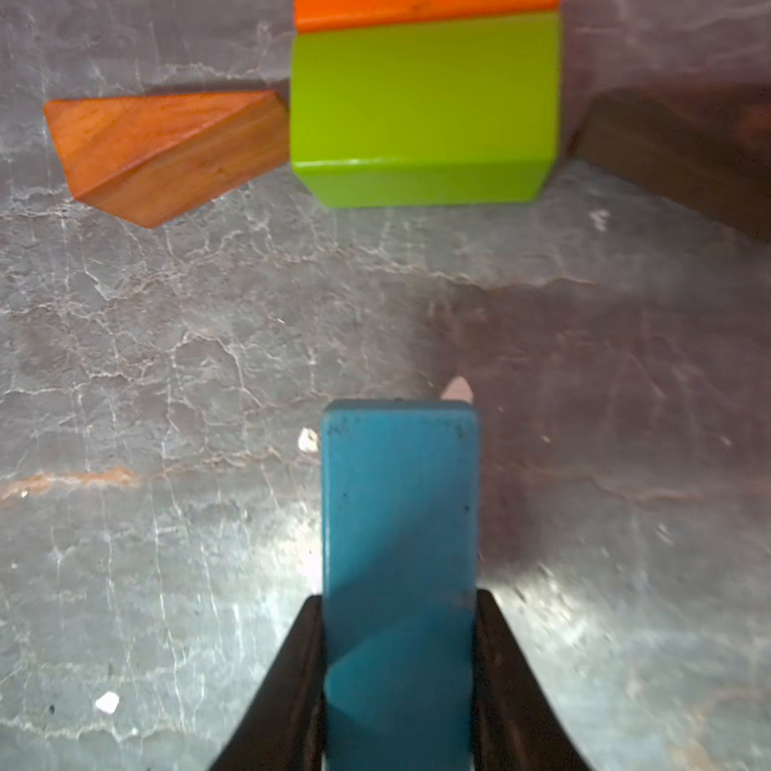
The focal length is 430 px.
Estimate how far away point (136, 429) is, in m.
0.145
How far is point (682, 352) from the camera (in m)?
0.118
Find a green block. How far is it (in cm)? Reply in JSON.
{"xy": [423, 105], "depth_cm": 9.7}
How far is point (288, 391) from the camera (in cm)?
13.6
